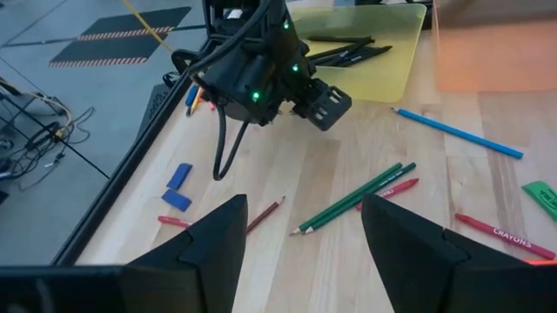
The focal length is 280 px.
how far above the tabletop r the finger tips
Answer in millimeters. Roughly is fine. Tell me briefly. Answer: I'd estimate 234 mm.
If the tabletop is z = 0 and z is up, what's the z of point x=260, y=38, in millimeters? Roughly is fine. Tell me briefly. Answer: It's 198 mm up.
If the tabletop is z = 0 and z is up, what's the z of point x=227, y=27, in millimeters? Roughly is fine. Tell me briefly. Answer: It's 207 mm up.
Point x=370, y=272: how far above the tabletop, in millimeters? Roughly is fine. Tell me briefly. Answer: Its height is 0 mm.
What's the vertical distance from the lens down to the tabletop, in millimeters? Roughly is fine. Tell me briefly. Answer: It's 332 mm up.
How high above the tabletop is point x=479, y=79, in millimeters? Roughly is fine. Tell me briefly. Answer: Its height is 24 mm.
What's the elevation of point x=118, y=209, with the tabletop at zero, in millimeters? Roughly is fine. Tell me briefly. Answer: Its height is 0 mm.
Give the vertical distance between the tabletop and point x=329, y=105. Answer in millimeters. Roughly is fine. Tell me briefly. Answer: It's 80 mm up.
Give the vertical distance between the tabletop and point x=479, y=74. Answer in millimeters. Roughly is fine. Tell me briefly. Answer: It's 29 mm up.
